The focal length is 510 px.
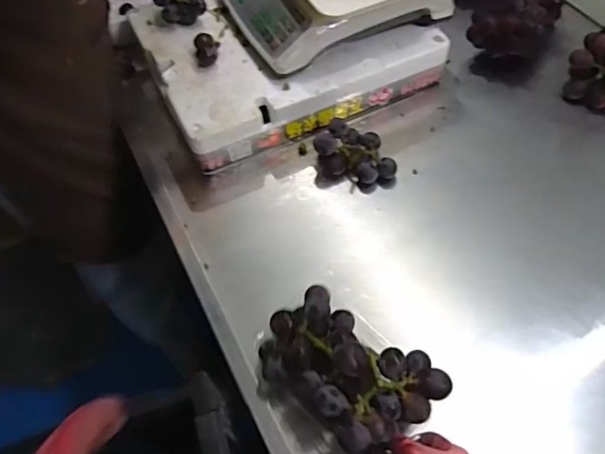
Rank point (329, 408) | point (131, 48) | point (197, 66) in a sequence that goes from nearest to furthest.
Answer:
point (329, 408) < point (197, 66) < point (131, 48)

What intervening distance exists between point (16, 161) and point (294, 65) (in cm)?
38.8

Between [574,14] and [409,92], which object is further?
[574,14]

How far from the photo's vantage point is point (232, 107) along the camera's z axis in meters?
0.67

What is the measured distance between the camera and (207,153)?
66.8 cm

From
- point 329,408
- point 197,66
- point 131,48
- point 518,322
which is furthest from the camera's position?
point 131,48

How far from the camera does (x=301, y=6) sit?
0.65 metres

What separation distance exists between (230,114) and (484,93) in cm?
40.4

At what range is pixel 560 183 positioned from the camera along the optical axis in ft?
2.30

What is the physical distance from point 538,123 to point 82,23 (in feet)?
2.15

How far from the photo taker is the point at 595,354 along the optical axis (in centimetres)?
58.6

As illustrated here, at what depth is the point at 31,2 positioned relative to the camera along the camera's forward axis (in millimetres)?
600

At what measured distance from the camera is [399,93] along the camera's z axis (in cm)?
76.0

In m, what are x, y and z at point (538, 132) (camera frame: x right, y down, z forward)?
(0.355, -0.141, 0.743)

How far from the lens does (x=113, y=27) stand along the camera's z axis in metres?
0.82

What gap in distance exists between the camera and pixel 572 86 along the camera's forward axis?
744mm

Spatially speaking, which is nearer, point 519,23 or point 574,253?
point 574,253

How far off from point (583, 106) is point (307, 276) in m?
0.49

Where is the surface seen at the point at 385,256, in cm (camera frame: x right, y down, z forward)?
(11.4, 3.9, 68.7)

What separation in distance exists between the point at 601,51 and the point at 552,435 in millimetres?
522

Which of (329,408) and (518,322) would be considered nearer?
(329,408)

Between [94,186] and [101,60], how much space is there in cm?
18.1

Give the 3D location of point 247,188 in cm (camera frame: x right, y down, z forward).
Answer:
(-7.5, -5.3, 70.7)
